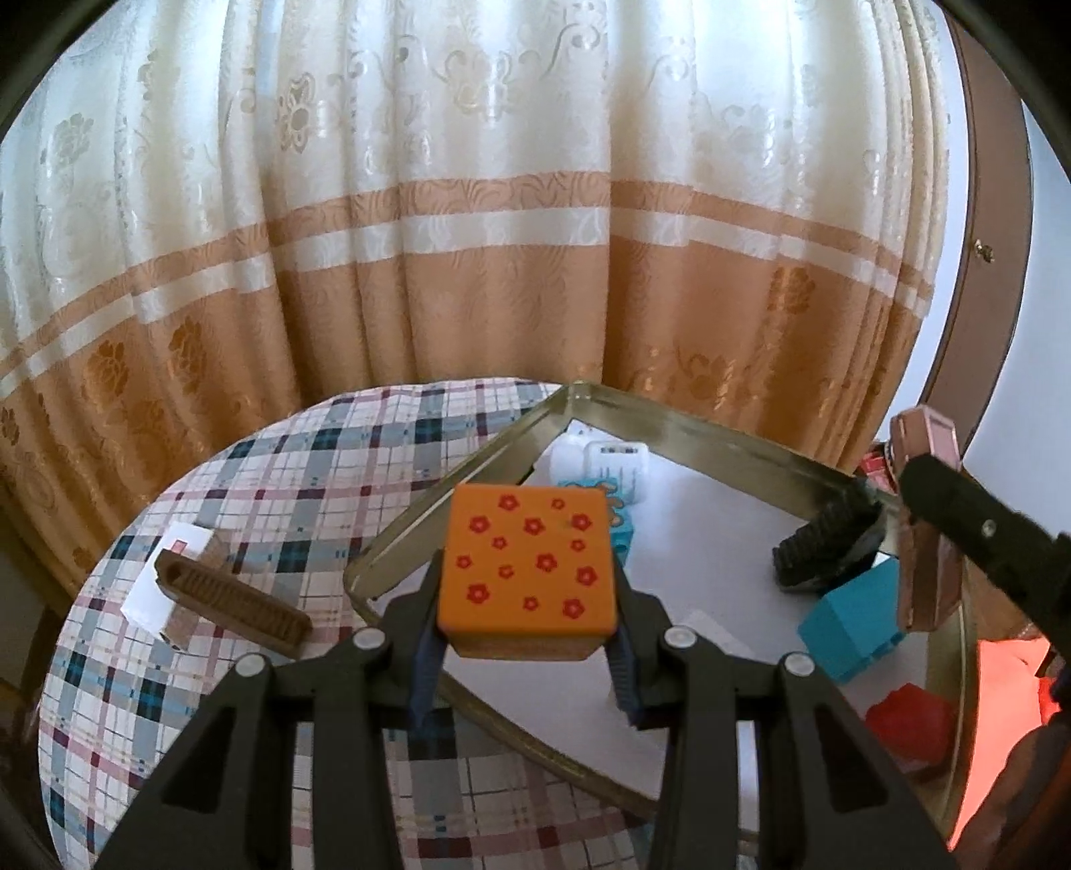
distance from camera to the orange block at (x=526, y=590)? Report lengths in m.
0.087 metres or so.

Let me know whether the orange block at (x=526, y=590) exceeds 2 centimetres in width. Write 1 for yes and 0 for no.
1

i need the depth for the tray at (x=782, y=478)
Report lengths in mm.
The depth is 212 millimetres.

